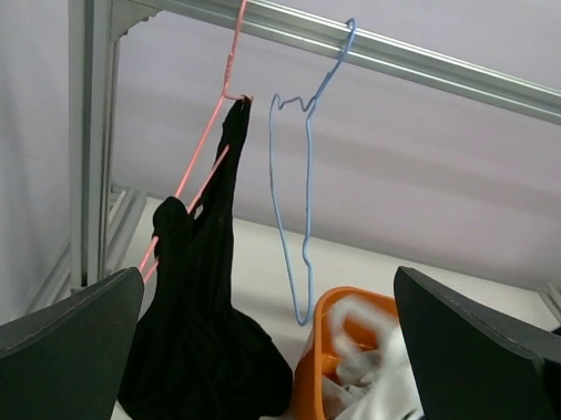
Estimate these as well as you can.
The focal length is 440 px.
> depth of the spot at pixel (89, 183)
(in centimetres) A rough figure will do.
51cm or so.
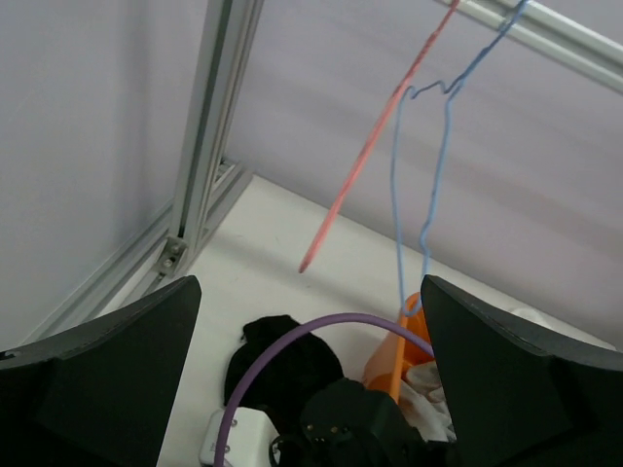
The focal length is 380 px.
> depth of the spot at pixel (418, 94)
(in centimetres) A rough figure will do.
73cm or so.
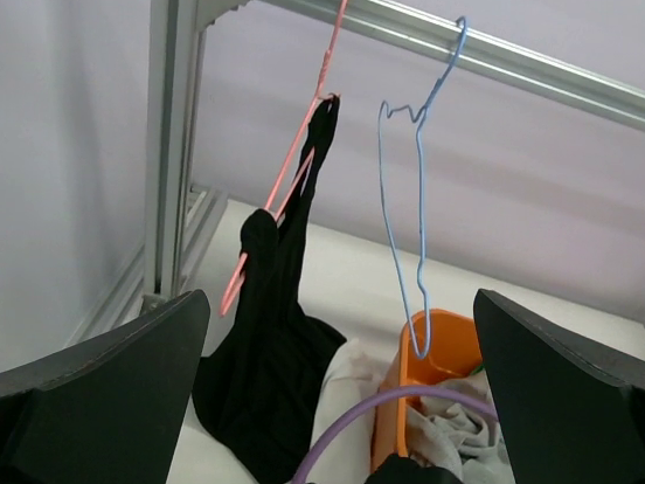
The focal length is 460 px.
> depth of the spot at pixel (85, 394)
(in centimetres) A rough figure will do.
8cm or so.
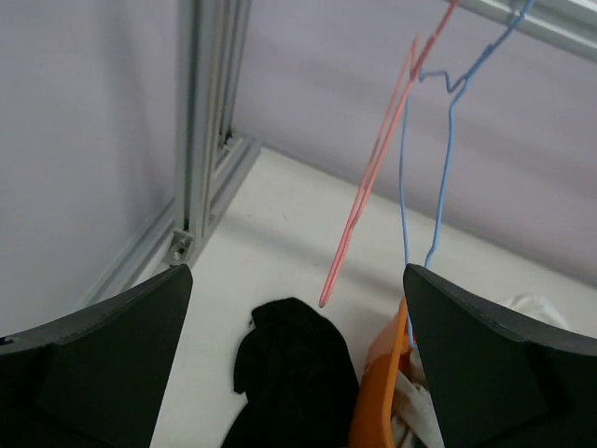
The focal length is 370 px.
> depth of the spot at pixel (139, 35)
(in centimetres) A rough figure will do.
44cm or so.
